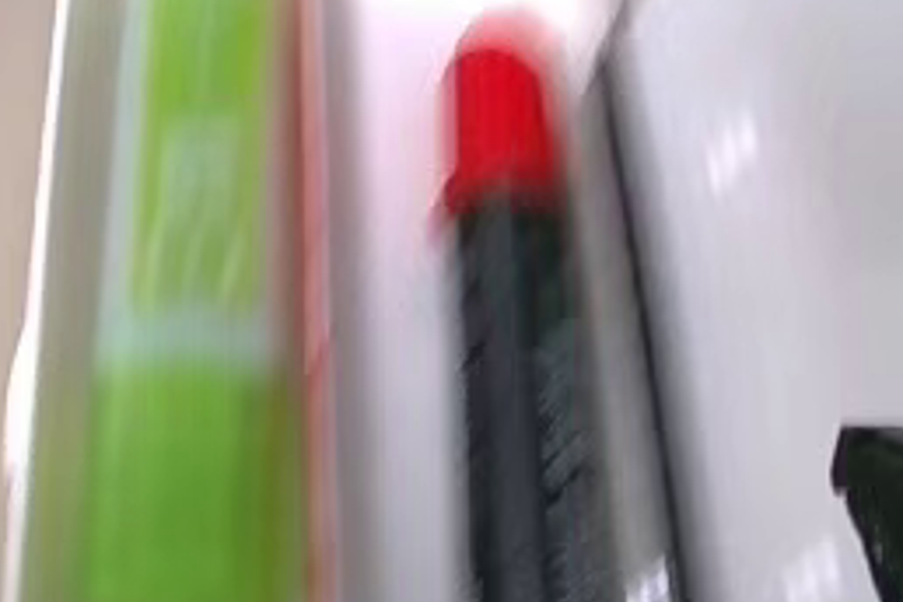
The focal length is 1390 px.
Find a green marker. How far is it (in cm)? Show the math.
Position in the image: (197, 470)
Edge pixels: (103, 294), (274, 294)
Apparent span = 274 - 103 = 171 px
Real span ~ 2.2 cm
Distance from the camera = focal length * real span / apparent span = 1390 * 2.2 / 171 = 17.9 cm
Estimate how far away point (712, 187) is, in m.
0.187
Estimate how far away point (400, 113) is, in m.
0.211
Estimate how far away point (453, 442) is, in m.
0.189
